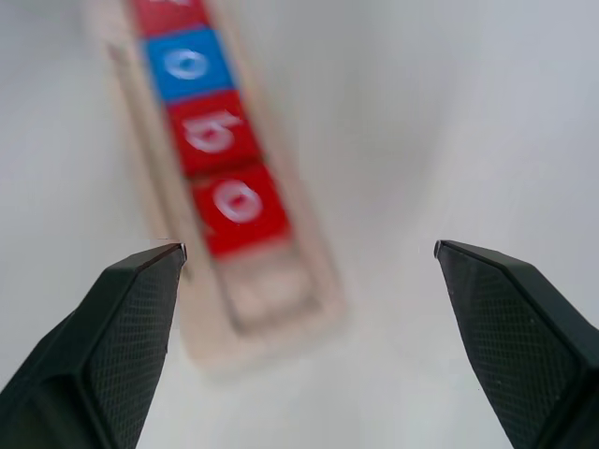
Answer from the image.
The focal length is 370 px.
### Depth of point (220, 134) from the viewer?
14.7 cm.

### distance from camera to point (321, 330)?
14.0 cm.

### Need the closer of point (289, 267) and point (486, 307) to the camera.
Point (486, 307).

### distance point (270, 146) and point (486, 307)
9.9 cm.

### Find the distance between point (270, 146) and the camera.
14.8 cm.

